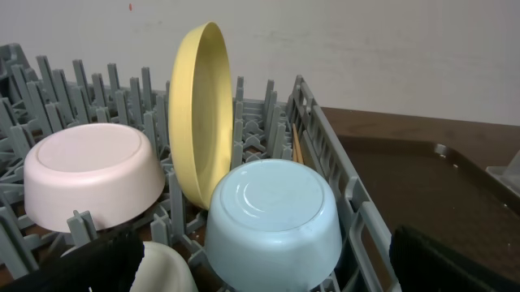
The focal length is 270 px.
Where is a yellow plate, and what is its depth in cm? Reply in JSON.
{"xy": [199, 113], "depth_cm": 29.3}
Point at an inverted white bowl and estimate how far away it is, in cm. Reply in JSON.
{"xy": [93, 182], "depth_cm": 20.8}
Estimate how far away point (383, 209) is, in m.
0.35
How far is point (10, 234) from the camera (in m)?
0.19
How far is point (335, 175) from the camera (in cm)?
26.0
